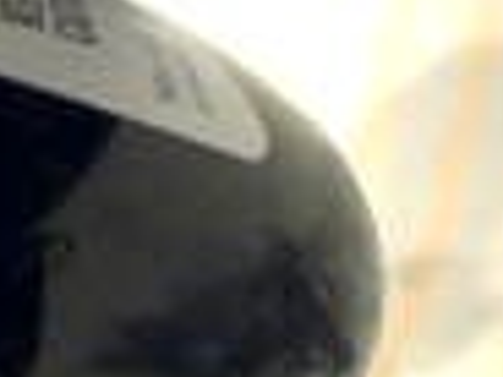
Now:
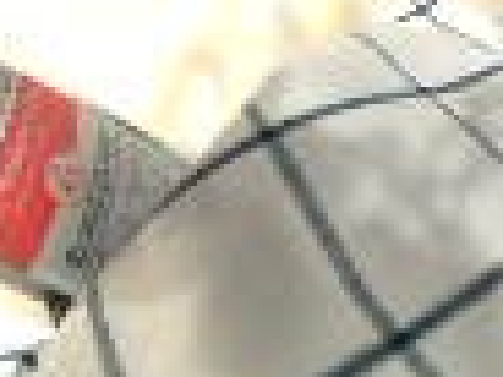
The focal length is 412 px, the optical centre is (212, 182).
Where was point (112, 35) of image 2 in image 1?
[443, 57]
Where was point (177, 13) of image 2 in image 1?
out of view
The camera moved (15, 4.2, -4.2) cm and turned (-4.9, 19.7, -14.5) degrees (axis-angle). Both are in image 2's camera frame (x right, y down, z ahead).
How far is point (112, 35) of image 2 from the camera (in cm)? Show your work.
Same point in image 1: (443, 57)
Lens distortion: too large to triangulate
Depth by eye ≈ 29.6 cm
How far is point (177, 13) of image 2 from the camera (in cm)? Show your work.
Same point in image 1: out of view, so can't triangulate
Depth by eye ≈ 27.0 cm
